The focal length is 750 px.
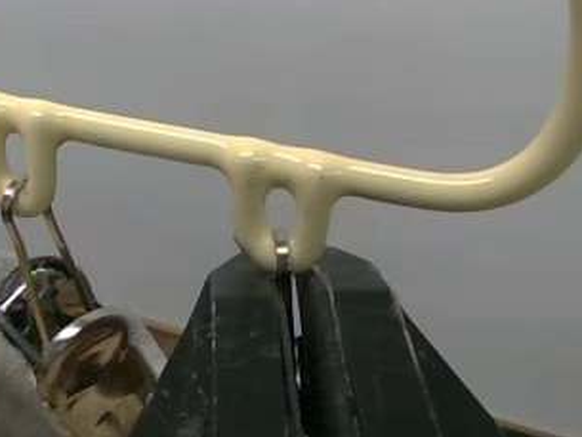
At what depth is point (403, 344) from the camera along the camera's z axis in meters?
0.076

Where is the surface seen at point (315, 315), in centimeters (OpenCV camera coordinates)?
(0.3, 1.1, 8.3)

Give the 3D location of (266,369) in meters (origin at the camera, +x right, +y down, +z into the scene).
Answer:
(-0.002, 0.014, 0.070)

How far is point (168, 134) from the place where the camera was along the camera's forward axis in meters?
0.095

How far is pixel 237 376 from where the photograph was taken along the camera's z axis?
0.228ft

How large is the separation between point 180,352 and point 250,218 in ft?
0.070

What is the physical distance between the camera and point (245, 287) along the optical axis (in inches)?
3.26

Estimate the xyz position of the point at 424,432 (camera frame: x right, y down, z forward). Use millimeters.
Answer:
(11, 18, 66)

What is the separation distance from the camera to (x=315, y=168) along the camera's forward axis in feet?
0.296

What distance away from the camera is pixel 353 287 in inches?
3.29

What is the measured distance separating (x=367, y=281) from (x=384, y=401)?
0.063 ft

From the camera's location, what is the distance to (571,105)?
0.077 meters

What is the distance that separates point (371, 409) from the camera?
0.221 ft

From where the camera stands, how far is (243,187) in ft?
0.297
